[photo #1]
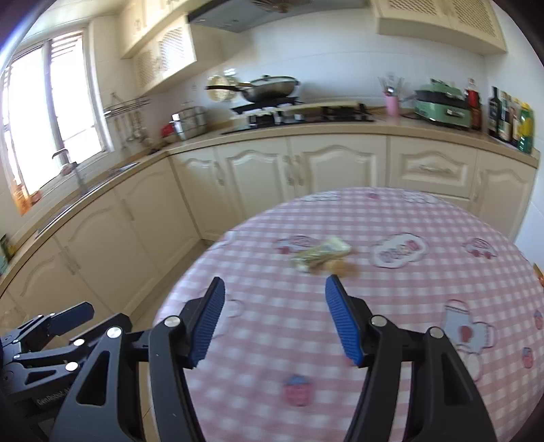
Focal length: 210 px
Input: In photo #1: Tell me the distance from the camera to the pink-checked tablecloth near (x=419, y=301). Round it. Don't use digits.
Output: eighteen centimetres
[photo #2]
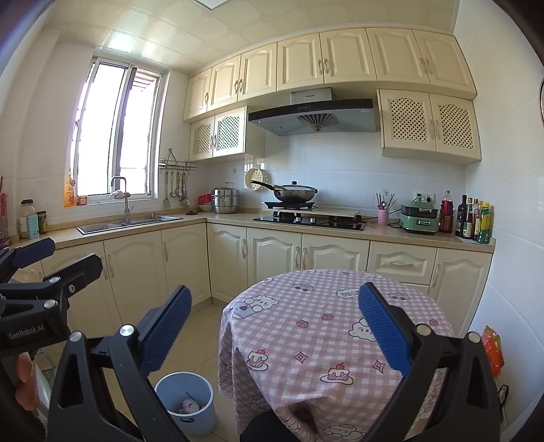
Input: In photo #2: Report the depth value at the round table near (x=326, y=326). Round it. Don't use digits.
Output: forty-two centimetres
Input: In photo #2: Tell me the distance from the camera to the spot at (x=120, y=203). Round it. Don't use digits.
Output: one hundred forty-two centimetres
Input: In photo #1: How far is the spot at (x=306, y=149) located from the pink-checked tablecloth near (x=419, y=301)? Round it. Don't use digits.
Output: seventy-six centimetres
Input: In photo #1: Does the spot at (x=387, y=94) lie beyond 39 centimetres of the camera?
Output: yes
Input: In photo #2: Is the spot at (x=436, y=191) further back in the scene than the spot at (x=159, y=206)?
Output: no
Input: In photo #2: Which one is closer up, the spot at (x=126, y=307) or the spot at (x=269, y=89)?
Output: the spot at (x=126, y=307)
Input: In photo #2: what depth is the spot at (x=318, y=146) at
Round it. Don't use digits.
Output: one hundred seventy-two centimetres
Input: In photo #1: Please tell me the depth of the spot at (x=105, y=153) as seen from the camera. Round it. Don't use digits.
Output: one hundred twenty-one centimetres
